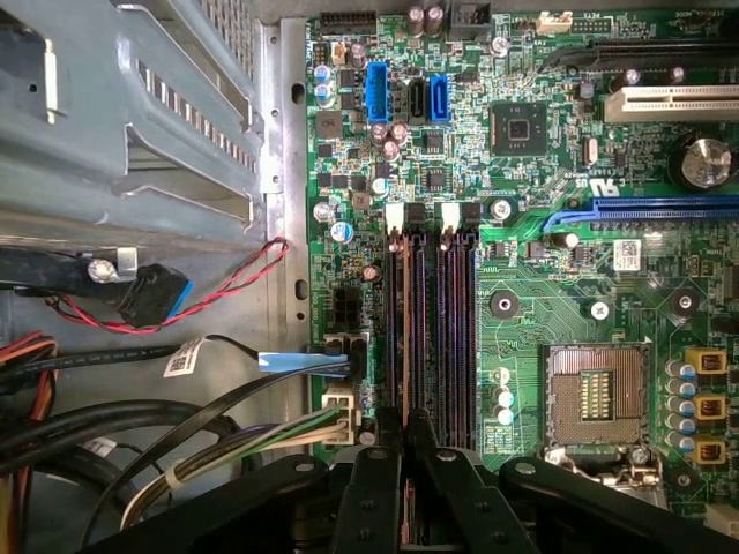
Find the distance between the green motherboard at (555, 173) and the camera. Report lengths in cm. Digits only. 18.7
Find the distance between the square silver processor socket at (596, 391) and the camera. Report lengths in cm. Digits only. 18.9
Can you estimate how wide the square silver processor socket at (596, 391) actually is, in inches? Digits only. 1.6
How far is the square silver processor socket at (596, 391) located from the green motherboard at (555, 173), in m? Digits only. 0.092
